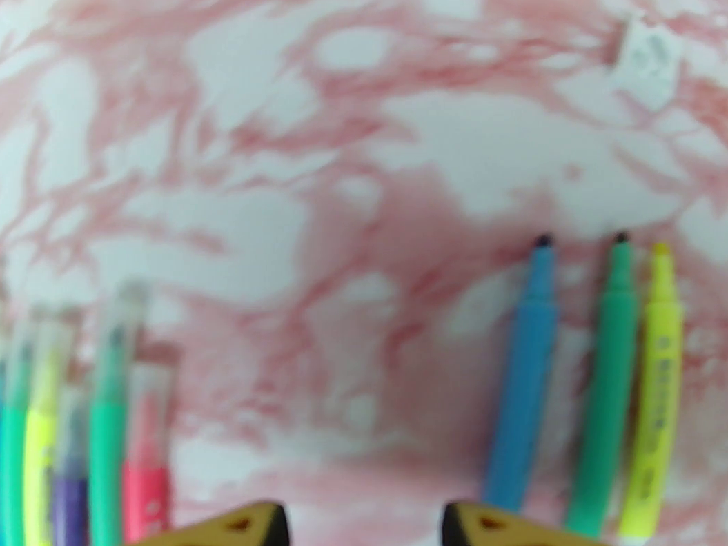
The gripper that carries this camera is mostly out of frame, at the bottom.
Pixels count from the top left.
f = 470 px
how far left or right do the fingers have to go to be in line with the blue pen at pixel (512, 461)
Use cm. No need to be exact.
5 cm to the right
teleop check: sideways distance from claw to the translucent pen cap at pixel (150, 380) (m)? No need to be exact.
0.08 m to the left
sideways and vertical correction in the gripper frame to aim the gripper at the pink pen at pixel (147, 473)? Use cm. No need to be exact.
8 cm to the left / 3 cm down
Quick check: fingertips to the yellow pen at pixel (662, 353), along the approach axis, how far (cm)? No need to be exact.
6 cm
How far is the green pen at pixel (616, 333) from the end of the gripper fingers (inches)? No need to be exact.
4 in
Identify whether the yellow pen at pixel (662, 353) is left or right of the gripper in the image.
Right
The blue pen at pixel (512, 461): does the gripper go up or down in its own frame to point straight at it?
Down
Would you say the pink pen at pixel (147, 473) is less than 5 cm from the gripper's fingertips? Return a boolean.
False
